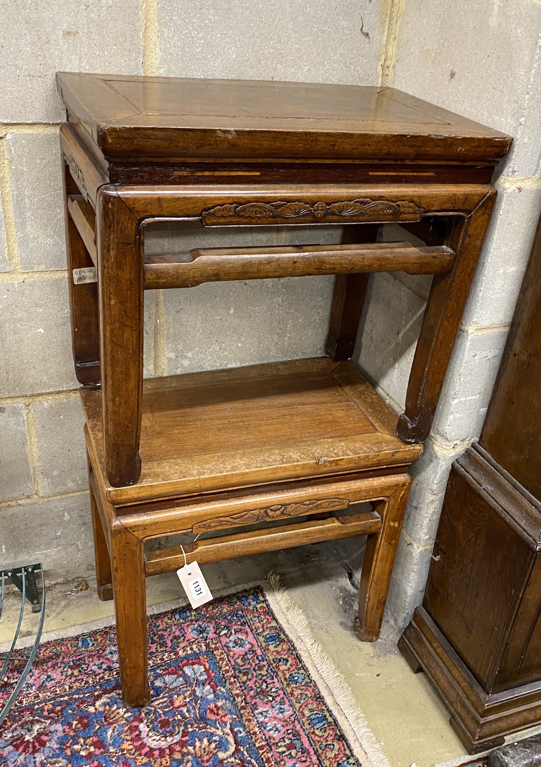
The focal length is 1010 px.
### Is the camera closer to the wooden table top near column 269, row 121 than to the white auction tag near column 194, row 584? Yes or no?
Yes.

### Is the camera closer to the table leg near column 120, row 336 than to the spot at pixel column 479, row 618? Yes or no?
Yes.

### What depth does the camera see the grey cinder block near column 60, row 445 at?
2.10 m.

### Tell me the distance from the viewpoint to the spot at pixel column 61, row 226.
1.88 m.

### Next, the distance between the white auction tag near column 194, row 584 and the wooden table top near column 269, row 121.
0.85 m.

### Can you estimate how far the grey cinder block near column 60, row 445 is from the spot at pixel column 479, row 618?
0.91 m.

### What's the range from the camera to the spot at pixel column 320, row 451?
1.85 m.

